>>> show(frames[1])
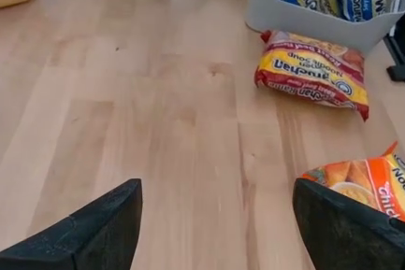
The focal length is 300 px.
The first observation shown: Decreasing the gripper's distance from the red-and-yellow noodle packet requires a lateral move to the right.
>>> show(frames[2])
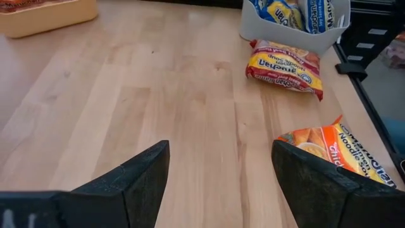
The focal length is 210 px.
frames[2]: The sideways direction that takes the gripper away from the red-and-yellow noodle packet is left.
